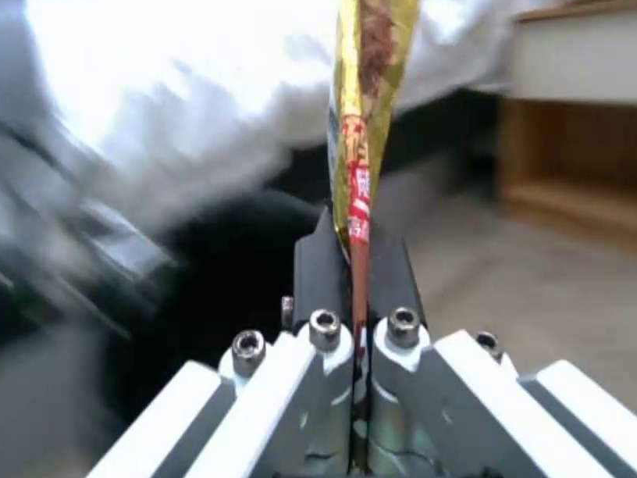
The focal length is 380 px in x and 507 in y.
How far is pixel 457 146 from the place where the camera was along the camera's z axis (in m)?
1.044

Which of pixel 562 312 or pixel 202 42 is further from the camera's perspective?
pixel 562 312

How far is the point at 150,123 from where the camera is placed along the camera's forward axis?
53.1 centimetres

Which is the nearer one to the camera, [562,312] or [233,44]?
[233,44]

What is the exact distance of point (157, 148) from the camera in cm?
54.1

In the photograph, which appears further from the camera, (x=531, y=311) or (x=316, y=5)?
(x=531, y=311)

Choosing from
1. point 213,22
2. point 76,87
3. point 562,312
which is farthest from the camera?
point 562,312

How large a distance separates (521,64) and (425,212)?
1.325 ft

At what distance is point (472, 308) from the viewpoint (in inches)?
34.13

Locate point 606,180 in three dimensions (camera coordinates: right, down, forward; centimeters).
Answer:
(81.0, -12.5, 109.3)

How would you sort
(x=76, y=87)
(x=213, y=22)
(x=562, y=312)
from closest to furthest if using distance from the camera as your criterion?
(x=76, y=87) → (x=213, y=22) → (x=562, y=312)

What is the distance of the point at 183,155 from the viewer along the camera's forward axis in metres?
0.566

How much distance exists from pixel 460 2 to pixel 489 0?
5.6 cm

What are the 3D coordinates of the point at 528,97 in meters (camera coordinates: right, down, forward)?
(0.575, -0.293, 1.058)

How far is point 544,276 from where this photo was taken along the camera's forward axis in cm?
91.5

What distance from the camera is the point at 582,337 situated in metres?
0.735

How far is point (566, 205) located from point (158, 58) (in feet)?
3.469

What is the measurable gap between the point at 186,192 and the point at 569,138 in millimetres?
1124

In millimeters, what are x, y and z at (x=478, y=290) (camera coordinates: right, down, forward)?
(377, 91, 917)

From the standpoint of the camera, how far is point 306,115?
665 millimetres

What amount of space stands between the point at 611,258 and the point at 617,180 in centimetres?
25.7

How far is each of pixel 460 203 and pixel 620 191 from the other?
39.2cm

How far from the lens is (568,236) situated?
1.035 metres
